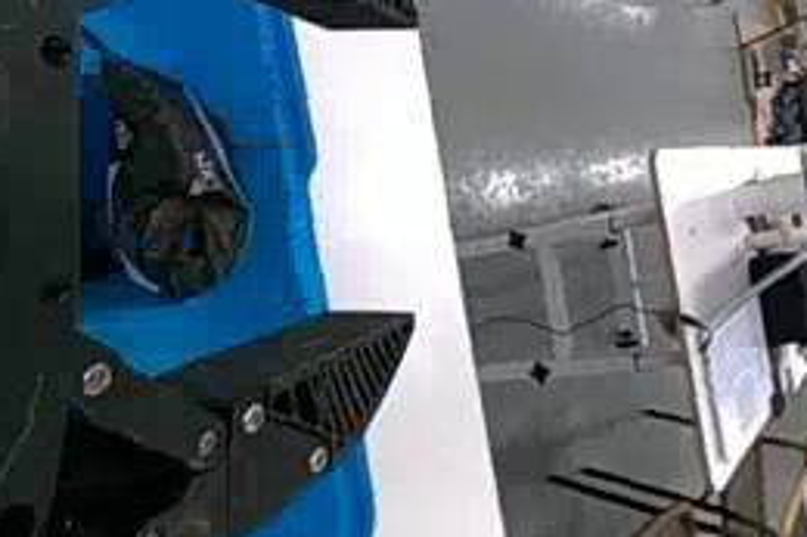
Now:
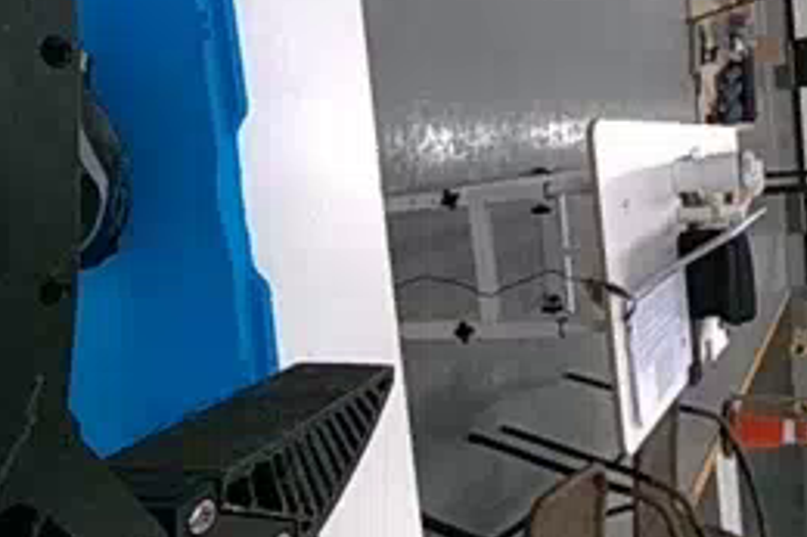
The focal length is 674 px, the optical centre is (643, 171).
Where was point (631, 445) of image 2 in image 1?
[717, 482]
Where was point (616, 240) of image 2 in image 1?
[686, 270]
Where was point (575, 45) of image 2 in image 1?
[629, 79]
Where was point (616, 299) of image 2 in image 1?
[690, 330]
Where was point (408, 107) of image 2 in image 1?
[472, 154]
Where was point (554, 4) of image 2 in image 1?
[605, 41]
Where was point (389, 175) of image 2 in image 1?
[457, 221]
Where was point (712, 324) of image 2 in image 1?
[790, 351]
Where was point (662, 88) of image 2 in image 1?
[718, 116]
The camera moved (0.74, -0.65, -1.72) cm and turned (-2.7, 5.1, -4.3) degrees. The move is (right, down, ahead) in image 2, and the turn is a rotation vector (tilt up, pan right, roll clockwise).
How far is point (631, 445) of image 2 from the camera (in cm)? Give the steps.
In image 1: (717, 482)
Lens distortion: small
Without the rotation = (717, 482) rotated by (2.7, -5.1, 4.3) degrees = (634, 445)
Parallax in x = 634 − 631 = 3 px, too small to triangulate
Depth by eye ≈ 119.7 cm
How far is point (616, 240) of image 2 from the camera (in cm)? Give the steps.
In image 1: (686, 270)
Lens distortion: small
Without the rotation = (686, 270) rotated by (2.7, -5.1, 4.3) degrees = (620, 238)
Parallax in x = 620 − 616 = 4 px, too small to triangulate
Depth by eye ≈ 120.3 cm
